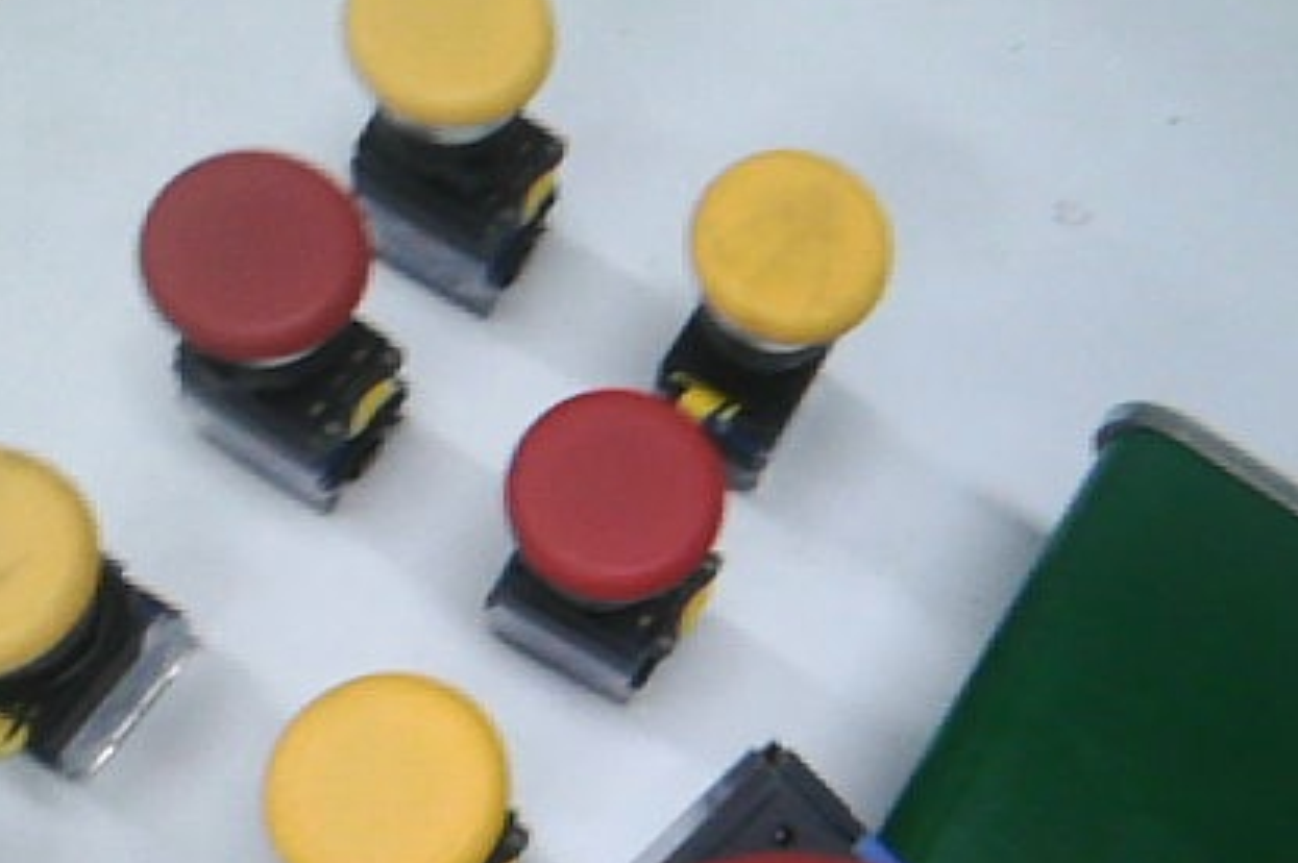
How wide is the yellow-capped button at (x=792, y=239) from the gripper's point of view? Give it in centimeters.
Approximately 3.7 cm.
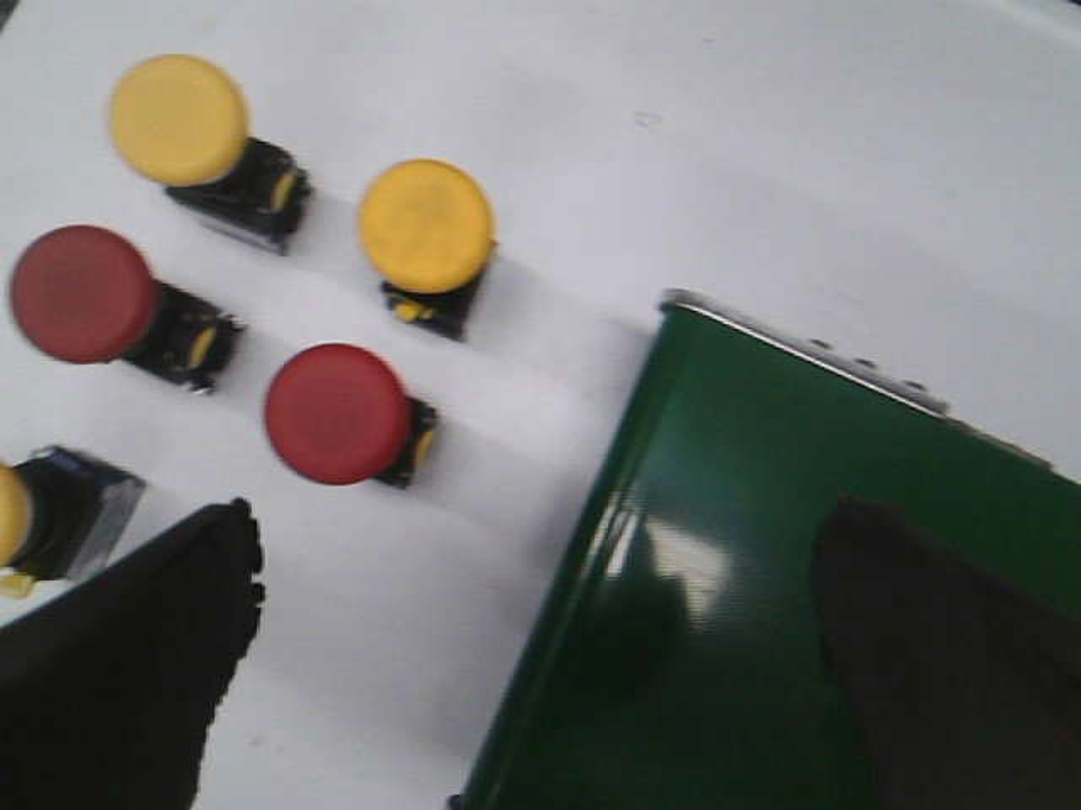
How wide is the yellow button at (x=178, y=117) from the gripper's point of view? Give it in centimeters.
Approximately 3.6 cm.
